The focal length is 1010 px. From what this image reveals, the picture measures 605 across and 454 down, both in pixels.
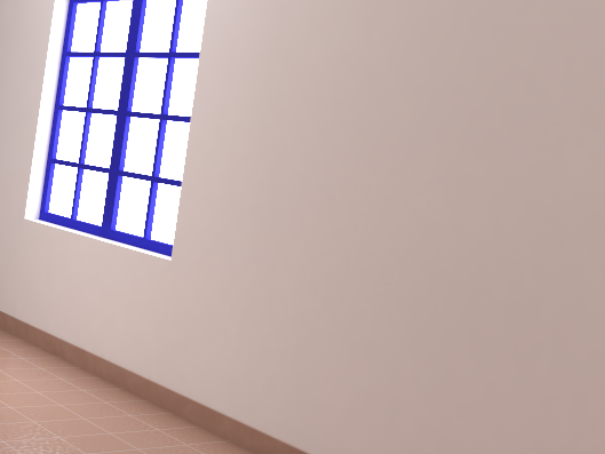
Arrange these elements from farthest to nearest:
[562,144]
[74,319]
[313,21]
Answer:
[74,319] → [313,21] → [562,144]

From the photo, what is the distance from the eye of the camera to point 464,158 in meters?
3.66

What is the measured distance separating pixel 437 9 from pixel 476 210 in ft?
2.66

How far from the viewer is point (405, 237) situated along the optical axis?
12.7ft

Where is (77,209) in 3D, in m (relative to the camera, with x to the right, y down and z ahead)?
(-1.34, -0.11, 6.17)

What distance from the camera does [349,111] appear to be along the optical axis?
4.17 metres

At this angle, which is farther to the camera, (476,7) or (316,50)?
(316,50)

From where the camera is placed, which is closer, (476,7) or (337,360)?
(476,7)

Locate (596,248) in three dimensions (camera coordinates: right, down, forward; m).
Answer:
(0.94, 0.07, 3.21)

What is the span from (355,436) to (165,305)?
1.49 meters

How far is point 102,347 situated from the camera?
5581 millimetres

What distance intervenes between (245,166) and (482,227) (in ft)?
4.81

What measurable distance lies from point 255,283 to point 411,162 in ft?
3.49

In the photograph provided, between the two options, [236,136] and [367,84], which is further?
[236,136]

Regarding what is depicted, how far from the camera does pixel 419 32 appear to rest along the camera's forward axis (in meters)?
3.89

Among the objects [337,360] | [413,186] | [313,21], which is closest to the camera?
[413,186]

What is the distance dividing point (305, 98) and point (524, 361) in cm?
160

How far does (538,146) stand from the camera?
341 cm

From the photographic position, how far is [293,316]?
4354 millimetres

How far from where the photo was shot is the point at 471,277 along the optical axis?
3.60 m

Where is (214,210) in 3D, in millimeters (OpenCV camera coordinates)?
(-417, -78, 4869)

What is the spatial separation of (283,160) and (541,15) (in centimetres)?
146

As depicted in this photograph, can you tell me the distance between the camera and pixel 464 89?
369 cm
